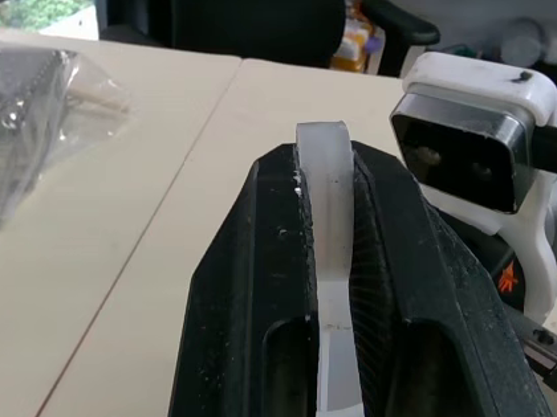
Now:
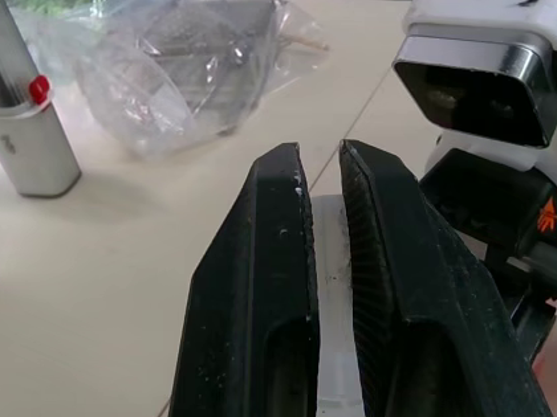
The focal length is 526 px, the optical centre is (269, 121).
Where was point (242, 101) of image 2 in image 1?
[12, 180]
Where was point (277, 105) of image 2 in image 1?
[62, 184]
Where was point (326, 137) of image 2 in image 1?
[126, 225]
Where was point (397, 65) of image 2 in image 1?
moved
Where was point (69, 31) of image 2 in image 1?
out of view
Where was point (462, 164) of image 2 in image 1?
moved
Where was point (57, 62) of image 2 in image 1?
out of view
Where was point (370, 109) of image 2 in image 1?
[179, 189]
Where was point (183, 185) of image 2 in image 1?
out of view
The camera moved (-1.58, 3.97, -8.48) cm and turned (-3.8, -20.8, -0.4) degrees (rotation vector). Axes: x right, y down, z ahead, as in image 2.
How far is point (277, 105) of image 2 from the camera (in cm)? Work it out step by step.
Same point in image 1: (62, 184)
Lens distortion: small
Corrected for the turn = (62, 184) rotated by (3.8, 20.8, 0.4) degrees = (263, 145)
Disparity in y = 145 - 105 = 40 px
Pixels from centre = 145 - 121 = 24 px
Depth = (focal length * move down - pixels from centre * move ahead) / disparity = (526 * 3.97 - 24 * (-8.48)) / 40 = (2088.22 - (-203.52)) / 40 = 2291.74 / 40 = 57.3 cm
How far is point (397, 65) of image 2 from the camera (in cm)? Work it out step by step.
Same point in image 1: it moved, so can't triangulate
Depth ≈ 15.9 cm
